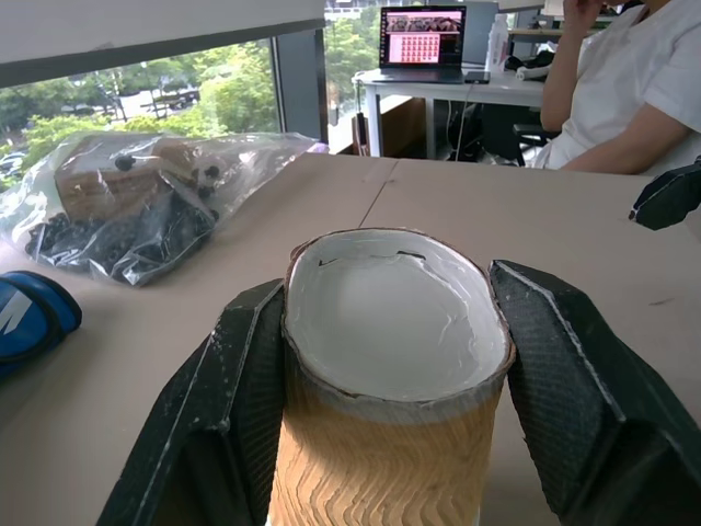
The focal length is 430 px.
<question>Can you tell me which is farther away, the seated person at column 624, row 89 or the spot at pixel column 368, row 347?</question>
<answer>The seated person at column 624, row 89</answer>
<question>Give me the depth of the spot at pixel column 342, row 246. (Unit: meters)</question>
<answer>0.114 m</answer>
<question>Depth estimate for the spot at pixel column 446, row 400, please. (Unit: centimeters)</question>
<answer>7.6 cm</answer>
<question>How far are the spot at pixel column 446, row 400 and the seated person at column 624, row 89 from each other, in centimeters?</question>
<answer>101.8 cm</answer>
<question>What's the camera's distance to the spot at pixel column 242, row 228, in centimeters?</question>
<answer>47.8 cm</answer>
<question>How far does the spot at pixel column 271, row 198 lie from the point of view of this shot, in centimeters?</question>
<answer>54.5 cm</answer>
